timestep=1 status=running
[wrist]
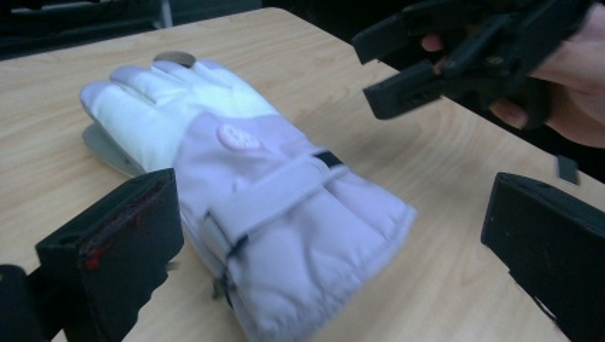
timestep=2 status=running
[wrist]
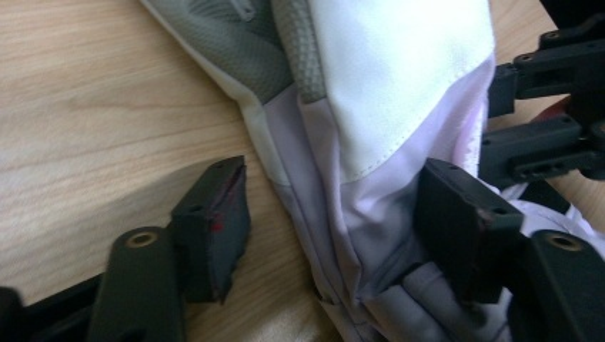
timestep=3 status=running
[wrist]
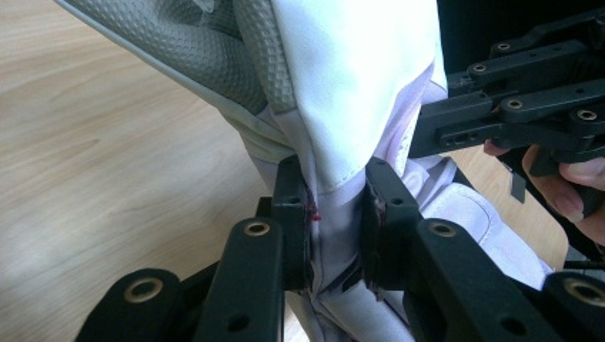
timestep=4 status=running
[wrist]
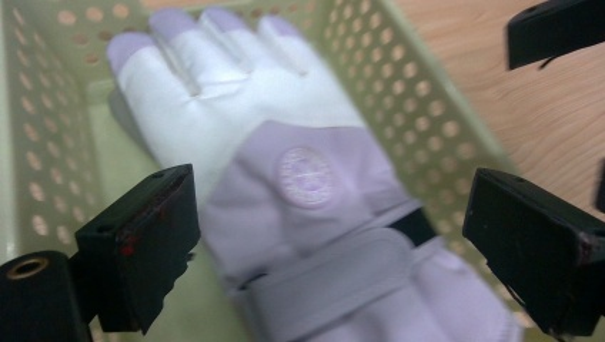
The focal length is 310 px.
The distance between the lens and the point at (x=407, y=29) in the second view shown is eight centimetres.
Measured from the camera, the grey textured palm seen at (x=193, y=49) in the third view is eight centimetres away.
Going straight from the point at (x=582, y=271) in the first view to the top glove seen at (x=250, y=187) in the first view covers fourteen centimetres.
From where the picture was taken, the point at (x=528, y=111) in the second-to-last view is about eleven centimetres away.
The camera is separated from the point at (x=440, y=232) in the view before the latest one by seven centimetres.
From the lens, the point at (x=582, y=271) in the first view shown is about six centimetres away.
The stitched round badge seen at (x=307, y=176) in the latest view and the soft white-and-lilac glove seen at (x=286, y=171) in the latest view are one centimetre apart.
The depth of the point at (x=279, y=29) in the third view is seven centimetres.
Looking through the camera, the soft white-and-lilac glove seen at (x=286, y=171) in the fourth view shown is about fourteen centimetres away.
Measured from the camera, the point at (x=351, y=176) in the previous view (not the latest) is nine centimetres away.
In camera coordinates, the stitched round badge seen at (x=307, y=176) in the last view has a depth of fourteen centimetres.
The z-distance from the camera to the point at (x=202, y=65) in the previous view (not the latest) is eight centimetres.
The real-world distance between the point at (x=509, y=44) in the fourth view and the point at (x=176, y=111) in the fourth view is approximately sixteen centimetres.
